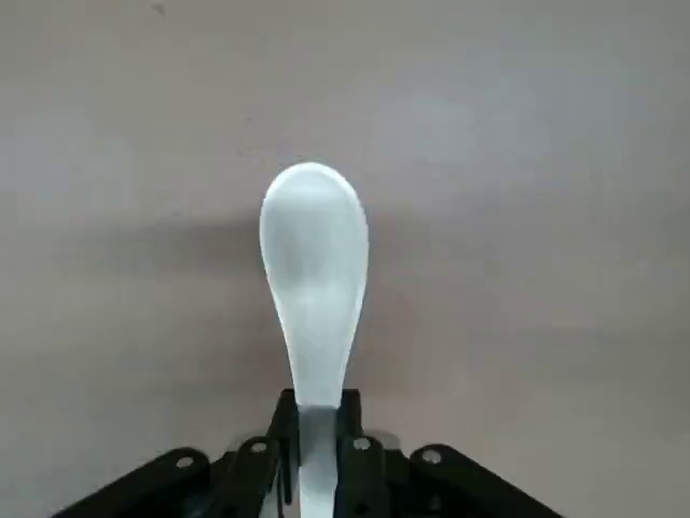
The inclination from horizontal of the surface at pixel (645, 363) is 0°.
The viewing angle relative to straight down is 11°.
